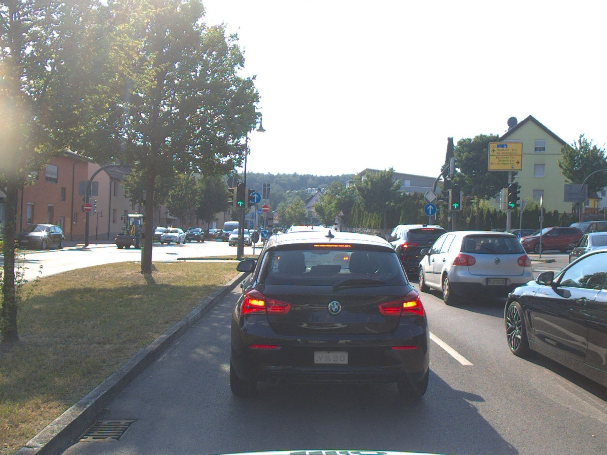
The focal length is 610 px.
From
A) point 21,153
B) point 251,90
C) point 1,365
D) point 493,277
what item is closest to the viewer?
point 1,365

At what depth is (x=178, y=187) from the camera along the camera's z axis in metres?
63.9

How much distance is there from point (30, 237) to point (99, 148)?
22.8 m

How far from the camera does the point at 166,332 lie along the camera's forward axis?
812 centimetres

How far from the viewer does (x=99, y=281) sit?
49.8 feet

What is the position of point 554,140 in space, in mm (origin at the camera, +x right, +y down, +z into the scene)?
(28107, -9338, 68583)

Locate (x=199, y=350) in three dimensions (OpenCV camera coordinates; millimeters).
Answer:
(-1264, 1430, 7451)

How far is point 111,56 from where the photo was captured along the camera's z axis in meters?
7.13

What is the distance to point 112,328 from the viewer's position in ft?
26.6

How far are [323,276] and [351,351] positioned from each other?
700mm

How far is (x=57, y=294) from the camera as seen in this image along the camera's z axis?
40.7 feet

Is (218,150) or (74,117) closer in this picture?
(74,117)

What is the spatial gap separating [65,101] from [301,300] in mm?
3668

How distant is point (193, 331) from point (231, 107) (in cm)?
887

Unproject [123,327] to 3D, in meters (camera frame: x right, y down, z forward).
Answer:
(-2.39, 1.27, 8.15)

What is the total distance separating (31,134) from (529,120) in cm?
6974

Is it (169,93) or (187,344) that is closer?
(187,344)

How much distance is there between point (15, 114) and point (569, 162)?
2343 inches

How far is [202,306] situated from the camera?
35.0 ft

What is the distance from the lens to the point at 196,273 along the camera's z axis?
18.7m

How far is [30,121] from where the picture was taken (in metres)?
7.13

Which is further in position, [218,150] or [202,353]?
[218,150]

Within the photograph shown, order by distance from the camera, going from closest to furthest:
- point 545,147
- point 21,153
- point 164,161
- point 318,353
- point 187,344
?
point 318,353 → point 21,153 → point 187,344 → point 164,161 → point 545,147
